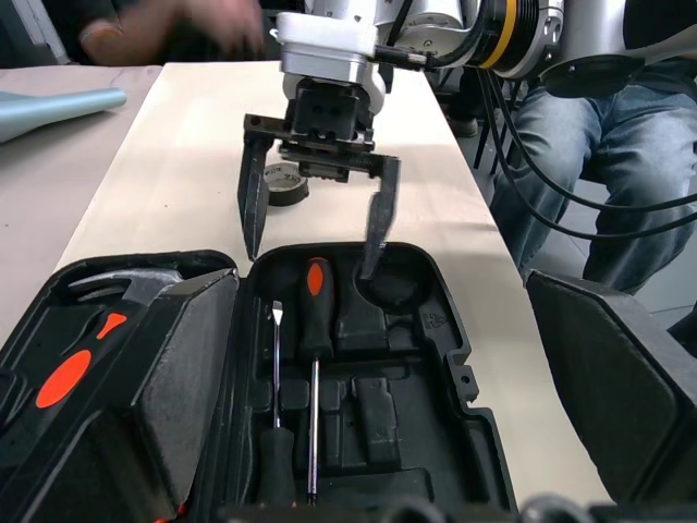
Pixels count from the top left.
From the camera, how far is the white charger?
I can't see the white charger here.
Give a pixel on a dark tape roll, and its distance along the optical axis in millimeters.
(285, 187), 412 mm
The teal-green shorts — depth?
I can't find the teal-green shorts in this picture.
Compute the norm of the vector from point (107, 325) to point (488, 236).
I get 301 mm.
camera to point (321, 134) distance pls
It's roughly 258 mm from the lens.
